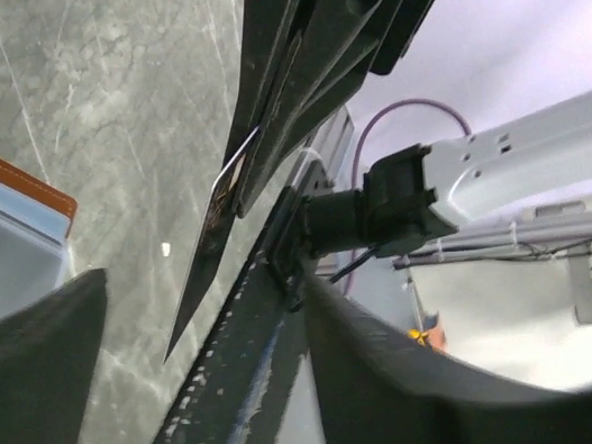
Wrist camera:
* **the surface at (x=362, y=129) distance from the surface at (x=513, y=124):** 37.4 cm
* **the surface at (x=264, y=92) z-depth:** 15.3 cm
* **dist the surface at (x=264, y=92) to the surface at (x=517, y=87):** 61.6 cm
